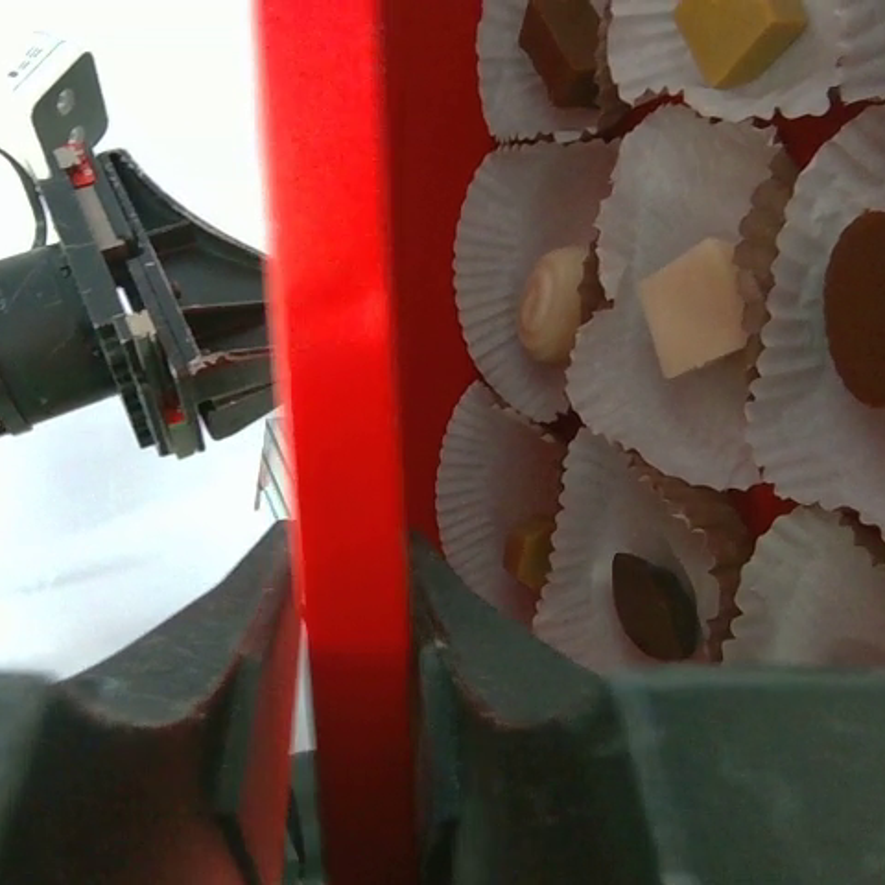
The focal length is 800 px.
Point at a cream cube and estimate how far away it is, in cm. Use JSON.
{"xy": [694, 305], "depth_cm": 20.9}
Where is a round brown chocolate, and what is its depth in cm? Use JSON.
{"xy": [655, 607], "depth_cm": 23.0}
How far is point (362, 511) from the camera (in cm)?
9.4
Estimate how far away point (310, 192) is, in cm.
8.5
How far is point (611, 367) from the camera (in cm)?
23.9
